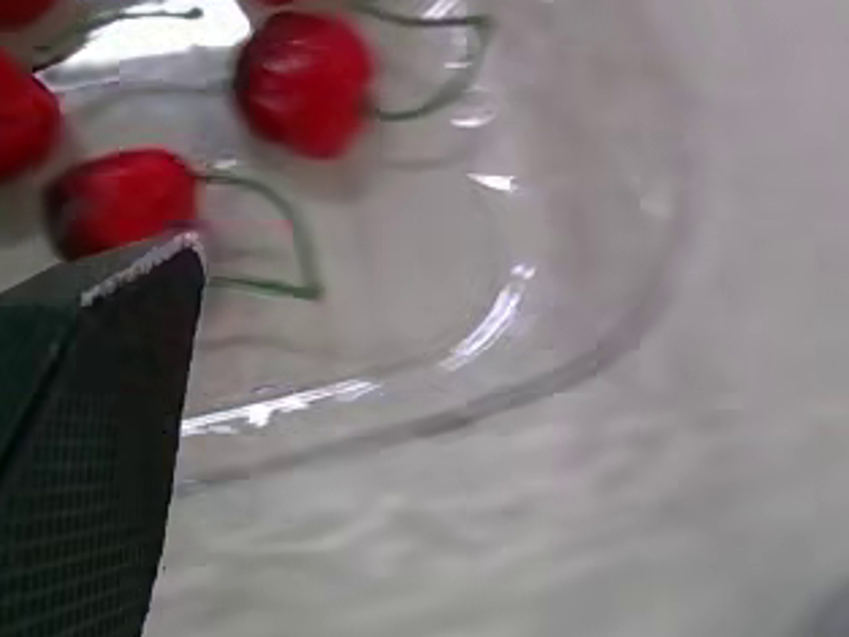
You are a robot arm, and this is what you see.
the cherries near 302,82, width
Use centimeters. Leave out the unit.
3.1
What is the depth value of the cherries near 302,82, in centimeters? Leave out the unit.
23.3
